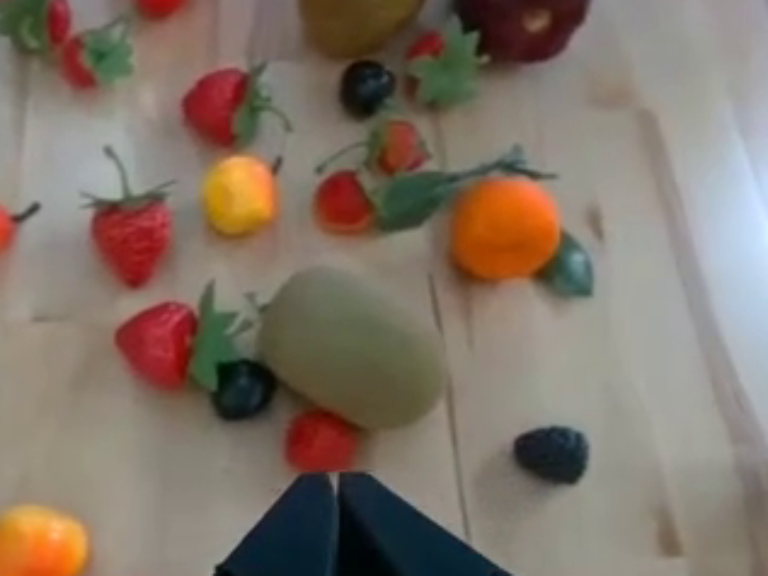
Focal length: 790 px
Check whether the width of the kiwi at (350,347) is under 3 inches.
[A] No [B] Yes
B
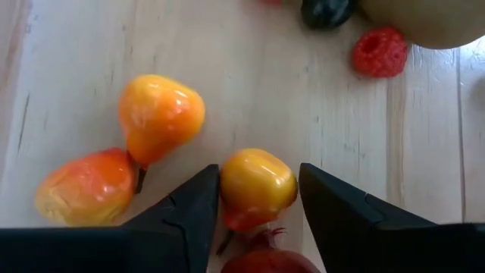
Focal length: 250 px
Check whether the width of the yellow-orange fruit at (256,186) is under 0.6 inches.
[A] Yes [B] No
B
